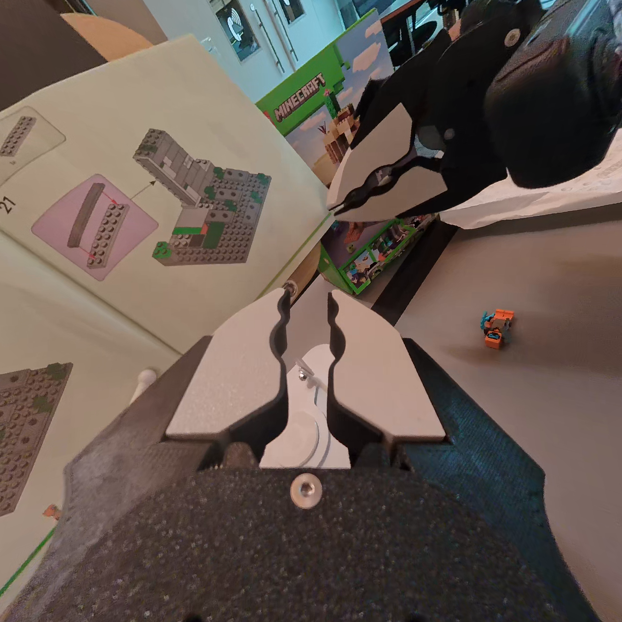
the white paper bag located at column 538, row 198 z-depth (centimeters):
31.4
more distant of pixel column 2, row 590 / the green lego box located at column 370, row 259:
green lego box located at column 370, row 259
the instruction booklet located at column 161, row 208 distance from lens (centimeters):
17.2
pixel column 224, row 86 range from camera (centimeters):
20.7
